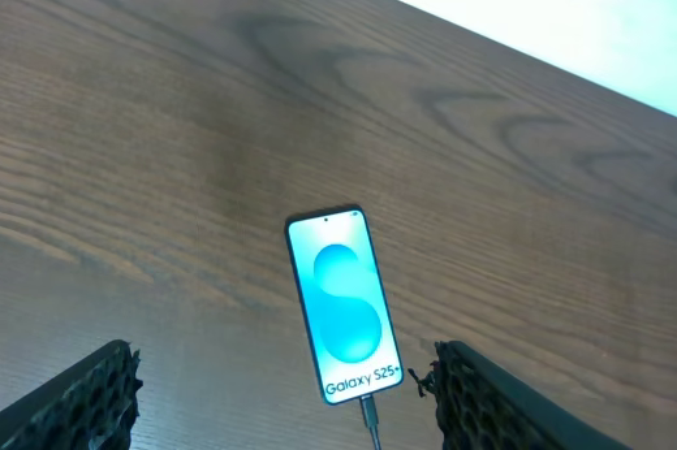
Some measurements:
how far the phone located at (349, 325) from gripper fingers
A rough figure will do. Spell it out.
Eleven inches

